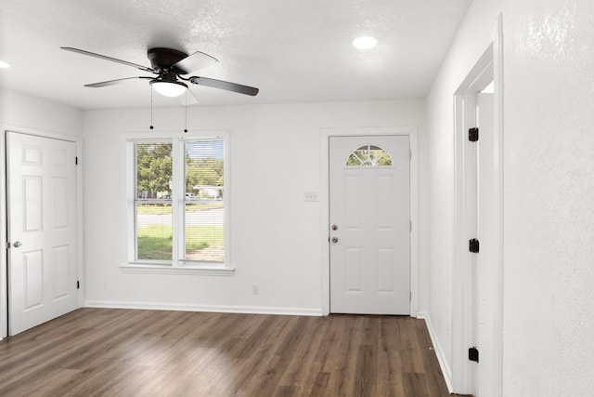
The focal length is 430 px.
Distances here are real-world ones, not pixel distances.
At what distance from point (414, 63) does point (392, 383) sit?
244 centimetres

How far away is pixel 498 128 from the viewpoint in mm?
1719

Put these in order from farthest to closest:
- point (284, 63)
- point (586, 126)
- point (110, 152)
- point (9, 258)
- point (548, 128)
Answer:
point (110, 152) > point (9, 258) > point (284, 63) > point (548, 128) > point (586, 126)

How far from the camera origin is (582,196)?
3.51 feet

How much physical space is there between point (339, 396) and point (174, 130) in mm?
3573

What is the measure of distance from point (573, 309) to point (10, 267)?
188 inches

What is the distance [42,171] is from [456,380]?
4483mm

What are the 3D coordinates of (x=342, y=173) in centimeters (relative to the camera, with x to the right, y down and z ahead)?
(52, -28, 492)

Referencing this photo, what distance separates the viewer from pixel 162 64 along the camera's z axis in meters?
3.03

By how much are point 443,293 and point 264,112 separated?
2.82 meters

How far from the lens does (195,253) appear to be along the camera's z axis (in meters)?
5.29

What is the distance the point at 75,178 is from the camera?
17.1 feet

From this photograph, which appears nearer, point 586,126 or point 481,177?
point 586,126

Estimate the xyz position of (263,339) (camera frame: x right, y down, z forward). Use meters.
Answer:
(-0.32, 1.34, 4.12)

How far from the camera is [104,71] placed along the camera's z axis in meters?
3.62

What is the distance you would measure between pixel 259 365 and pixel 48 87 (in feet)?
10.7

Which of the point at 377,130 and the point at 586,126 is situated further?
the point at 377,130

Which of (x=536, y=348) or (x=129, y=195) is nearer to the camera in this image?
(x=536, y=348)

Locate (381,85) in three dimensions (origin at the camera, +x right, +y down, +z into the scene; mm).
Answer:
(812, -1082, 4145)

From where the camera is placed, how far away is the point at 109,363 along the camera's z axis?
3.56 metres

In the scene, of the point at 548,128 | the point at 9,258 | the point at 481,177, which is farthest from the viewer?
the point at 9,258

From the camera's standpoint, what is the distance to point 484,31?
2.04 meters

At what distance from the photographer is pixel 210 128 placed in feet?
16.8
